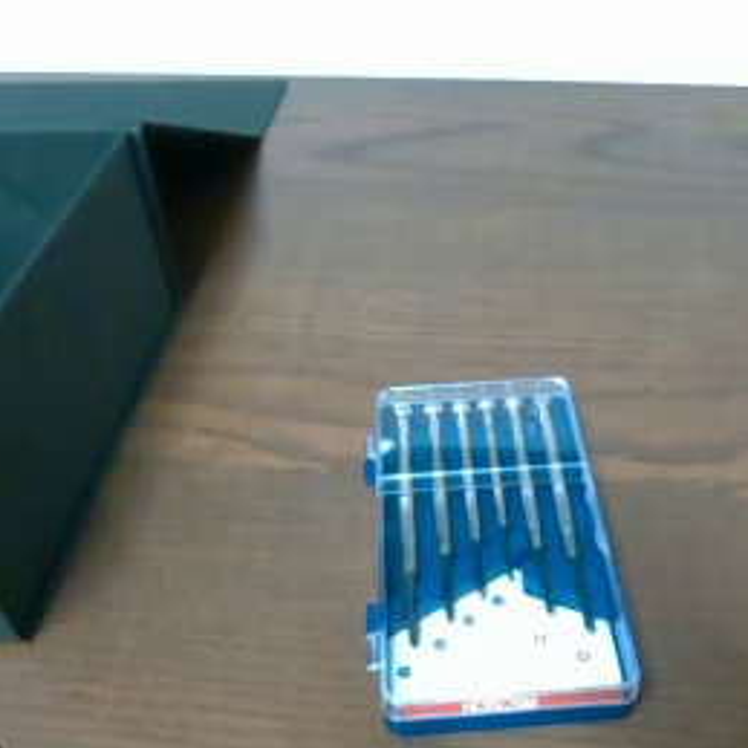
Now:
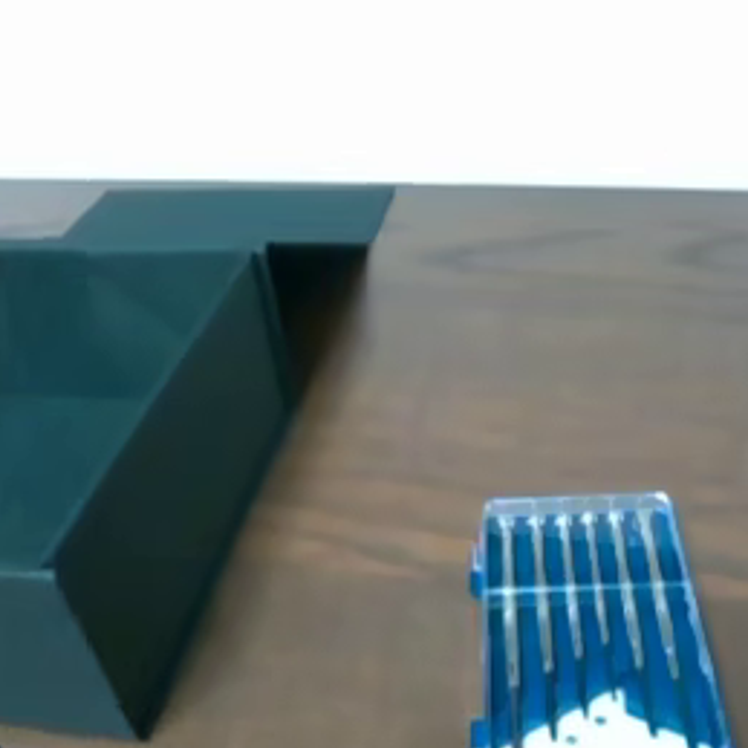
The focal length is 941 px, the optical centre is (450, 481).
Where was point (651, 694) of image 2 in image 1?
[548, 573]
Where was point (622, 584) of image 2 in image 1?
[519, 467]
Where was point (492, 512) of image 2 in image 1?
[387, 400]
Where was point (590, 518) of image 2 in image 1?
[488, 404]
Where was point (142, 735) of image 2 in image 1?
[25, 634]
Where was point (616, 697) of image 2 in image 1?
[514, 577]
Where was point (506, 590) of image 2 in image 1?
[402, 476]
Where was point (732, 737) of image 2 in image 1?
[628, 611]
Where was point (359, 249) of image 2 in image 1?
[250, 142]
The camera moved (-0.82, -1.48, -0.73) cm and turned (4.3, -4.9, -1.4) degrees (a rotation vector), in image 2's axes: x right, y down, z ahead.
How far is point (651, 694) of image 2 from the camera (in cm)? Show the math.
In image 1: (548, 573)
Lens distortion: small
Without the rotation = (548, 573) rotated by (-4.3, 4.9, 1.4) degrees = (629, 650)
Disparity in y = 650 - 694 = -44 px
Pixels from centre = 650 - 481 = 169 px
Depth = (focal length · move down - pixels from centre · move ahead) / disparity = (941 · (-1.48) - 169 · (-0.73)) / (-44) = (-1392.68 - (-123.37)) / (-44) = -1269.31 / (-44) = 28.8 cm
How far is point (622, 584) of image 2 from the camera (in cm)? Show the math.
In image 1: (519, 467)
Lens distortion: small
Without the rotation = (519, 467) rotated by (-4.3, 4.9, 1.4) degrees = (600, 541)
Disparity in y = 541 - 584 = -43 px
Pixels from centre = 541 - 481 = 60 px
Depth = (focal length · move down - pixels from centre · move ahead) / disparity = (941 · (-1.48) - 60 · (-0.73)) / (-43) = (-1392.68 - (-43.8)) / (-43) = -1348.88 / (-43) = 31.4 cm
